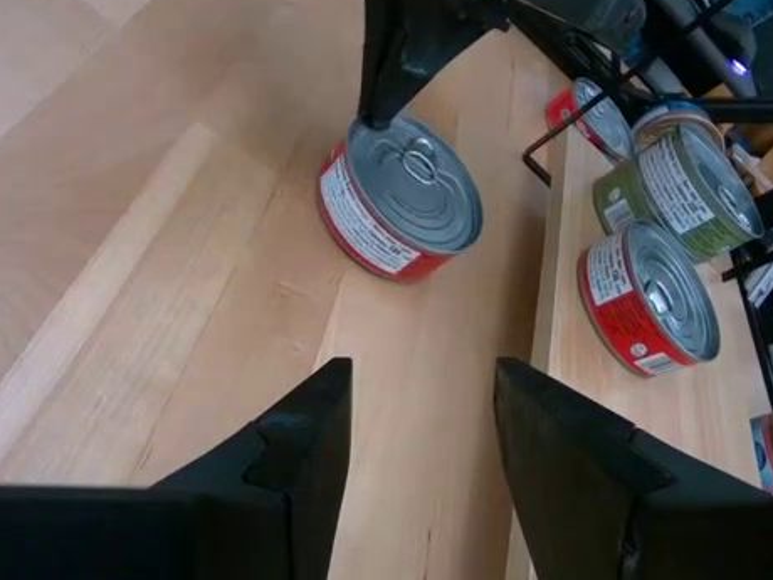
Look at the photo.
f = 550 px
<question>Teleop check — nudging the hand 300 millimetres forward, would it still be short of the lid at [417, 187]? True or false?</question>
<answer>false</answer>
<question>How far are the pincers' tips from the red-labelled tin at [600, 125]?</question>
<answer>404 millimetres</answer>
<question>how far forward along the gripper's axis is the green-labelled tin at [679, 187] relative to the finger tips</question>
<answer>221 millimetres</answer>
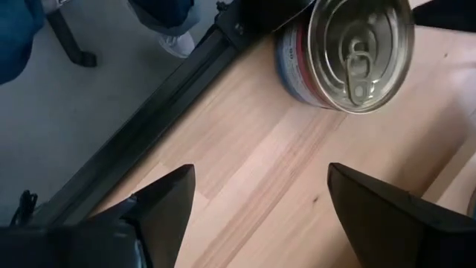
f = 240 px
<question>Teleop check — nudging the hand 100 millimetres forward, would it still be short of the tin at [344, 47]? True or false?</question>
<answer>false</answer>
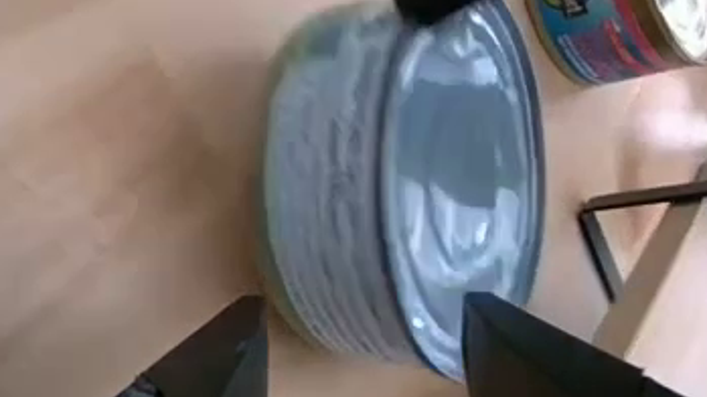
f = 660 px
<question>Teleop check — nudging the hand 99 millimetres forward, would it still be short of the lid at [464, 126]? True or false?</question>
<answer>false</answer>
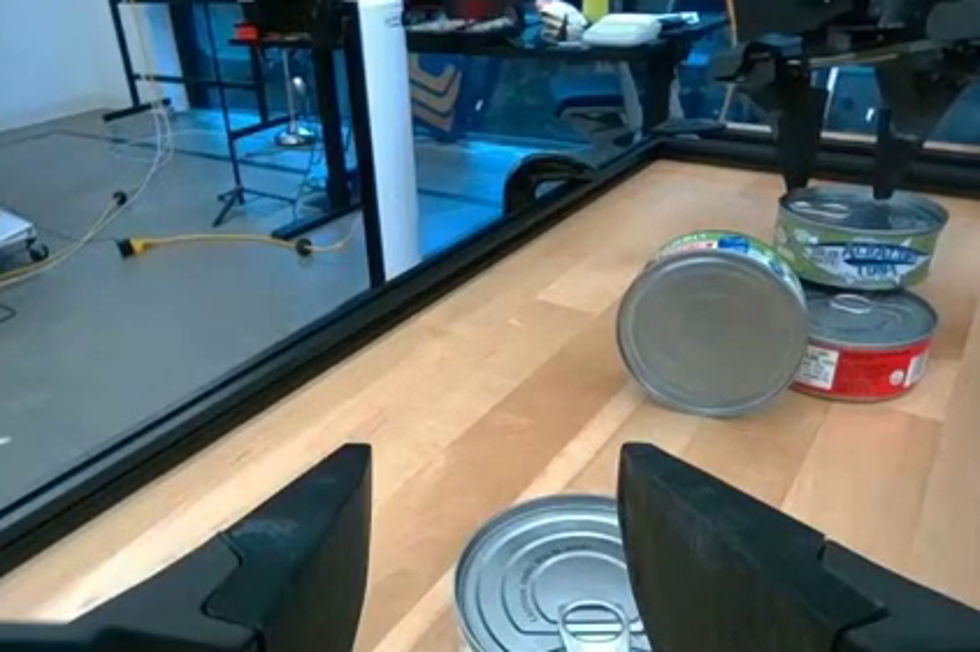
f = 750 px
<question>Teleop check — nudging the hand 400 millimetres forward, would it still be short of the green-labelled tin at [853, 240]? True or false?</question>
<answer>false</answer>
